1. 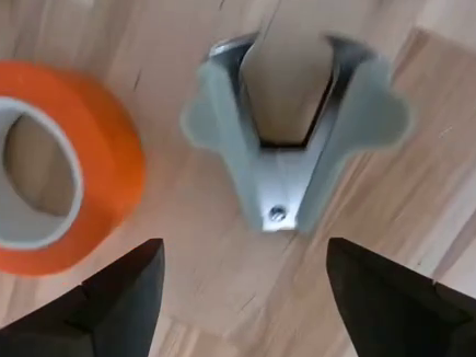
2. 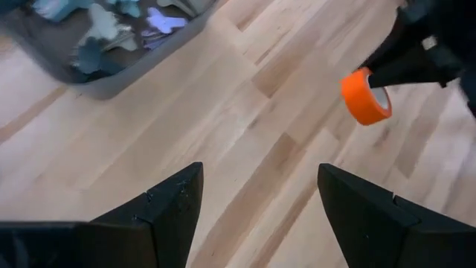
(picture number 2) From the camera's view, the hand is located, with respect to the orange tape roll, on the left.
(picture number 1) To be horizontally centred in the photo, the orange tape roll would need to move right.
